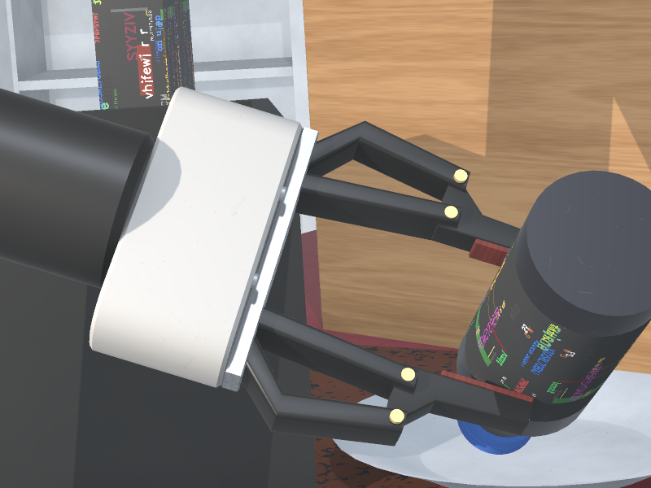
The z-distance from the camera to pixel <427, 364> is 51.8 in.
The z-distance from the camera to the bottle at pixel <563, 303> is 20.1 in.
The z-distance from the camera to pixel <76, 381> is 38.3 in.
